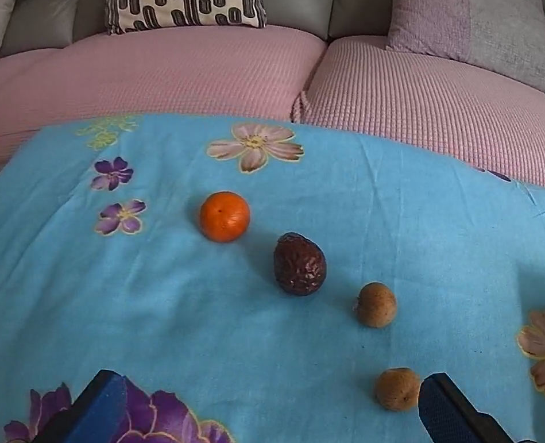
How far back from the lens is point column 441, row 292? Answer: about 22 cm
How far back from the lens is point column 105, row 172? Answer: about 30 cm
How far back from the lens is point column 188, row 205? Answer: about 27 cm
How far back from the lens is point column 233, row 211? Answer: about 24 cm
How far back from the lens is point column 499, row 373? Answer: about 17 cm
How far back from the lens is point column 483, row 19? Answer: about 54 cm
